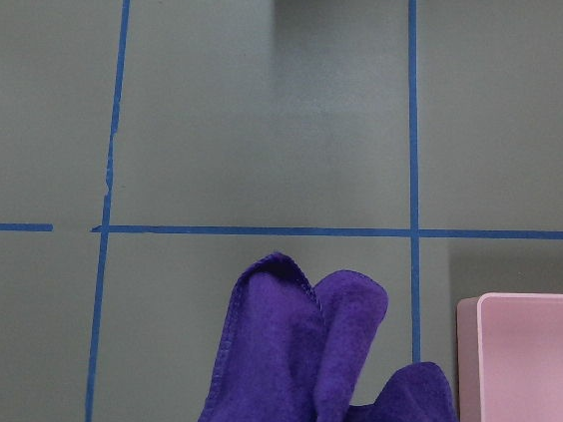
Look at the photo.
The range from the camera to the spot at 173,260 is 59.6cm.
The depth of the spot at 426,211 is 58.2cm.
By my estimate, the spot at 399,1 is 62.7cm from the camera.
The spot at 222,198 sits 60.4cm from the camera.
A straight line from the spot at 104,42 to the spot at 399,1 would be 41.3cm long.
Between the spot at 222,198 and the spot at 203,388, the distance is 23.9cm.
